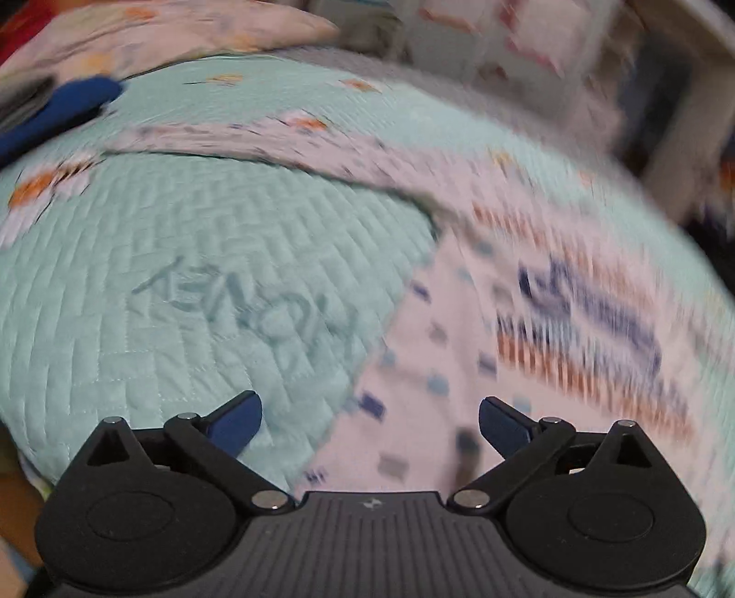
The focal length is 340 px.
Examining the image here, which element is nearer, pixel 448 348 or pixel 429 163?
pixel 448 348

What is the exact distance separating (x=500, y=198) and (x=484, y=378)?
10.33 inches

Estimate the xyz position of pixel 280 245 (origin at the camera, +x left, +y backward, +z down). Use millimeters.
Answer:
(60, -222, -49)

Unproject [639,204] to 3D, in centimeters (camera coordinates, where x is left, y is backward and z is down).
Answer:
(-83.1, -77.8, -35.1)

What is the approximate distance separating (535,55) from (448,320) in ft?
8.13

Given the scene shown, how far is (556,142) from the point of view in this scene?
0.92 meters

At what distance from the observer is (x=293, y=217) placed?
0.25 meters

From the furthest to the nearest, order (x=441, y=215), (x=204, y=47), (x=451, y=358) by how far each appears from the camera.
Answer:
(x=204, y=47) → (x=441, y=215) → (x=451, y=358)

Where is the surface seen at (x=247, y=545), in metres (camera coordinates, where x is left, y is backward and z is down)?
(0.021, -0.046, 0.038)

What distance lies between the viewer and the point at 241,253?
0.681 feet

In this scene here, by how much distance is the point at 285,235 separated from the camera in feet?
0.75

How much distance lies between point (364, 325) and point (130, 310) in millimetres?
135

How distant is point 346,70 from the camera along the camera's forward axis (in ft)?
2.73

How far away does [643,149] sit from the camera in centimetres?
284.0

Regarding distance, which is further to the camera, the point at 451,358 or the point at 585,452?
the point at 451,358

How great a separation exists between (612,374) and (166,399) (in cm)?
29.1

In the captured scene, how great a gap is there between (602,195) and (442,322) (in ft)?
2.30

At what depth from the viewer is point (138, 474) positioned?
5.7cm

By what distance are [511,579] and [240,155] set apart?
1.170 feet

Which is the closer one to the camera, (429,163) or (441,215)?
(441,215)

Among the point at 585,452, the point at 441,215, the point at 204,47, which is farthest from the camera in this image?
the point at 204,47

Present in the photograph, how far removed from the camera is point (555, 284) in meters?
0.27

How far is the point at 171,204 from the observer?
0.23m
